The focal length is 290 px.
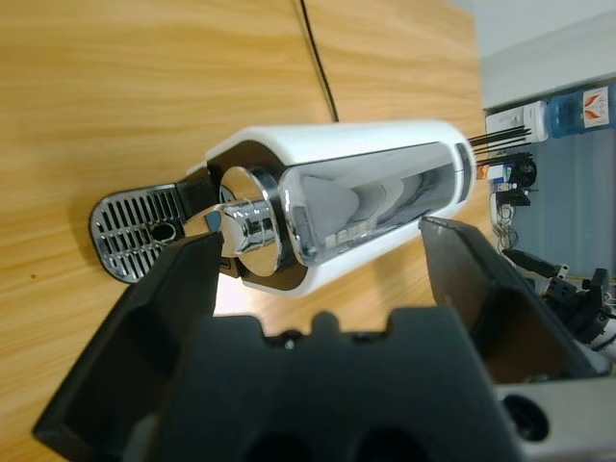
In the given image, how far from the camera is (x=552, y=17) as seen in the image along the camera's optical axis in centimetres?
76.4

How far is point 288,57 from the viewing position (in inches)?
14.73

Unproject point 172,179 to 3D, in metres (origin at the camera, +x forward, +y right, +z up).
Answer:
(0.290, -0.144, 0.071)

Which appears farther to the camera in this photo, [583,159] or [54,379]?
[583,159]

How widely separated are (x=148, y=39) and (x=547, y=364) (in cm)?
37.2

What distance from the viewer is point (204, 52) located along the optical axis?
30.5cm

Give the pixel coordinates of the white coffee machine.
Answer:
(357, 207)

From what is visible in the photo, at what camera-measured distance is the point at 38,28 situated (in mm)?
216

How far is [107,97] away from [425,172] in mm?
279

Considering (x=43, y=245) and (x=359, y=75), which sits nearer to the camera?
(x=43, y=245)

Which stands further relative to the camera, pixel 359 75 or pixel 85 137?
pixel 359 75

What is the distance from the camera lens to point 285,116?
1.235ft

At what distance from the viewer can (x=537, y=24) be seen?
0.798 meters

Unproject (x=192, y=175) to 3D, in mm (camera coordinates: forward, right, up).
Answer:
(228, -98, 59)

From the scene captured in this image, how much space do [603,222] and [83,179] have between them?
88.53 inches

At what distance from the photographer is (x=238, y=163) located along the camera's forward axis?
172mm

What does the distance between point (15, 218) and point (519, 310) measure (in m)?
0.321

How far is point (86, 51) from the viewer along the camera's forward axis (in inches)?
9.39
